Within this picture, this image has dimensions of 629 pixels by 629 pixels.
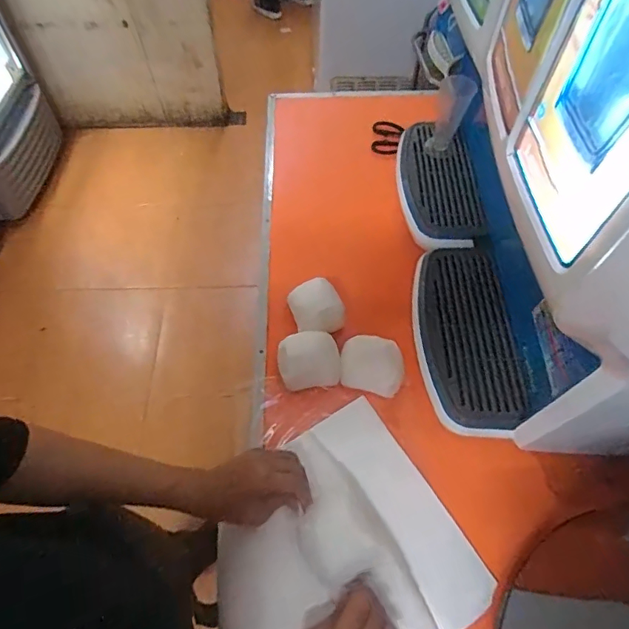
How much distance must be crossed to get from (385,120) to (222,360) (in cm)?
98.0

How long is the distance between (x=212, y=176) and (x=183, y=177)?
0.460ft

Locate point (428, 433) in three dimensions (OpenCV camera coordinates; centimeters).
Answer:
(14.9, 15.2, 65.5)

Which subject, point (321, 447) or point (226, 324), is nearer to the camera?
point (321, 447)

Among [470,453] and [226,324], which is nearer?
[470,453]

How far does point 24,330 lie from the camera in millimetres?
1650

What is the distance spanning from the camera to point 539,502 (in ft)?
1.992

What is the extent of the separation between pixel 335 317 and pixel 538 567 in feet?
1.167

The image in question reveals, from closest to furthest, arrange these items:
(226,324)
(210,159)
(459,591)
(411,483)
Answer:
(459,591) → (411,483) → (226,324) → (210,159)

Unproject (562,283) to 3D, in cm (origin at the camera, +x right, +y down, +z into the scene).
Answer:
(15.4, -2.1, 30.0)

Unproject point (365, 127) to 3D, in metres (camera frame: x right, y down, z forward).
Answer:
(0.105, -0.392, 0.940)

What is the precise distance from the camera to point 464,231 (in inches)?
27.77

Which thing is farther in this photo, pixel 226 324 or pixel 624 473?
pixel 226 324

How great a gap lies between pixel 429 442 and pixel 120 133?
2003mm

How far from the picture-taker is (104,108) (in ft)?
6.466

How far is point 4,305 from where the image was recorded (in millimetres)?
1655

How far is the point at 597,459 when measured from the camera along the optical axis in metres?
0.613

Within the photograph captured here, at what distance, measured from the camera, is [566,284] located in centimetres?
29.7

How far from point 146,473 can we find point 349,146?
0.731 m

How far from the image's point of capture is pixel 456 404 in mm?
586

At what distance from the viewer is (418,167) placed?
0.778 meters

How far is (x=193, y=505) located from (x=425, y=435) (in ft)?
1.010

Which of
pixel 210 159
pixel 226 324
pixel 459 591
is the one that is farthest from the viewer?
pixel 210 159
